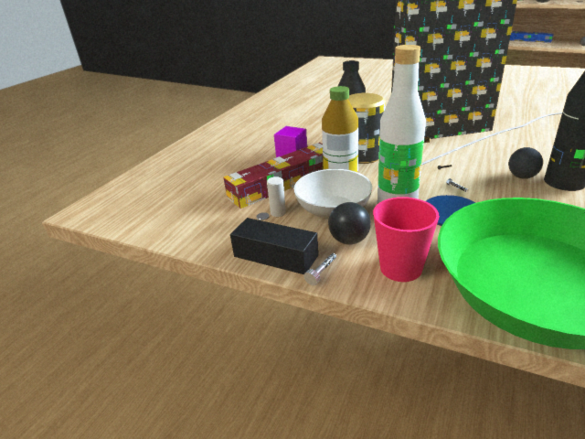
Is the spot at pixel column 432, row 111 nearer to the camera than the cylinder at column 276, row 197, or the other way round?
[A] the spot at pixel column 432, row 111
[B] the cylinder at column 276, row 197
[B] the cylinder at column 276, row 197
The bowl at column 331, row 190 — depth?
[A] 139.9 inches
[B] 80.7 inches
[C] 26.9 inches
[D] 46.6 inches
[C] 26.9 inches
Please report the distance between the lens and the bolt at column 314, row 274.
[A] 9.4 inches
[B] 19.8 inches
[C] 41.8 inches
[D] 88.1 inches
[B] 19.8 inches
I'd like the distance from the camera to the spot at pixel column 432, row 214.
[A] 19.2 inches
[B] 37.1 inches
[A] 19.2 inches
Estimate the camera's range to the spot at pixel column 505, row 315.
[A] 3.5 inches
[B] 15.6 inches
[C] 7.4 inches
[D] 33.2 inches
[B] 15.6 inches
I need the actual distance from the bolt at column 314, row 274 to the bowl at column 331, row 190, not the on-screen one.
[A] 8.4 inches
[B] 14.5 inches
[A] 8.4 inches
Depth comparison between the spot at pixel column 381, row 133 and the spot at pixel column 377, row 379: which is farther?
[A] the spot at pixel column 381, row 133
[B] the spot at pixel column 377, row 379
[B] the spot at pixel column 377, row 379
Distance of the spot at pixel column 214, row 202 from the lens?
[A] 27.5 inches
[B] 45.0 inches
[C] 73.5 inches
[A] 27.5 inches
